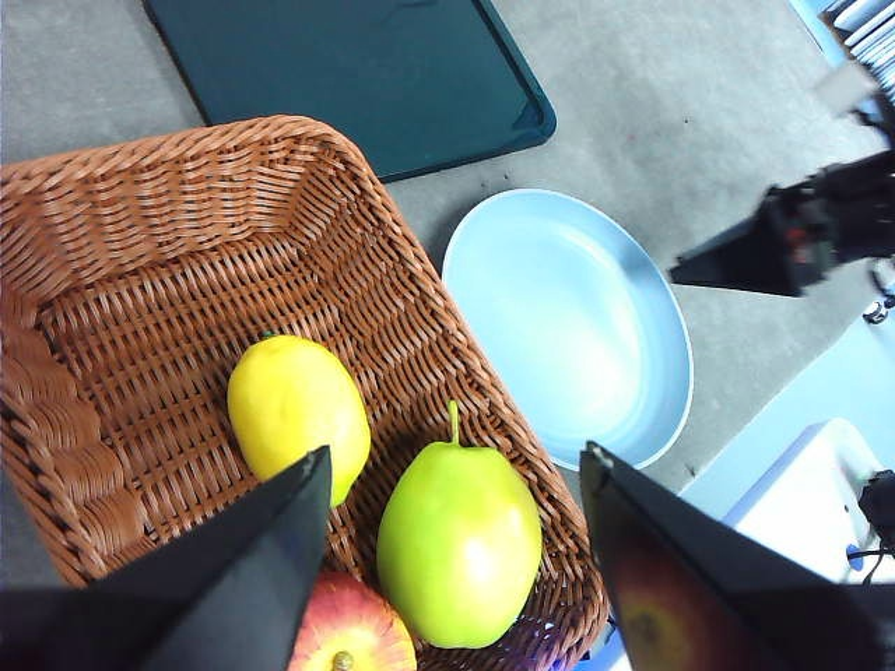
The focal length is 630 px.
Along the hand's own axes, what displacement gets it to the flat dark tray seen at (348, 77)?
Left 2.9 inches, then up 3.3 inches, then forward 13.7 inches.

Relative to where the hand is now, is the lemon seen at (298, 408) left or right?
Left.

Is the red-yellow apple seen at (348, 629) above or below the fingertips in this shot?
Below.

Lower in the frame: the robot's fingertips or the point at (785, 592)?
The point at (785, 592).

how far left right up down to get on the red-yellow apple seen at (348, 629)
Left 1.7 inches, then down 4.7 inches.

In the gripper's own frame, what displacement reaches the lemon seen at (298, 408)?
Left 2.6 inches, then down 2.0 inches, then forward 4.8 inches.

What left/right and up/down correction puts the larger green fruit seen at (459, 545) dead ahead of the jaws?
Right 0.0 inches, then down 4.0 inches.

